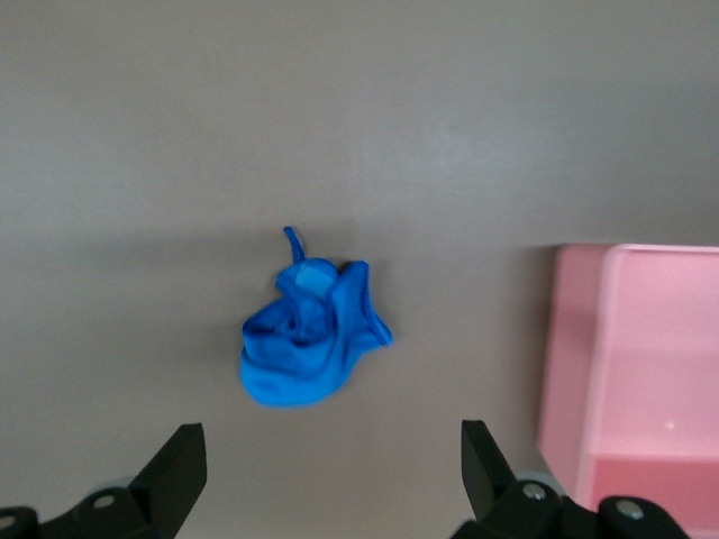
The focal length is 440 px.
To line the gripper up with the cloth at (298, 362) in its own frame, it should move 4.3 cm left and 4.5 cm down.
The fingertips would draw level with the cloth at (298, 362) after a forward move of 21.4 cm.
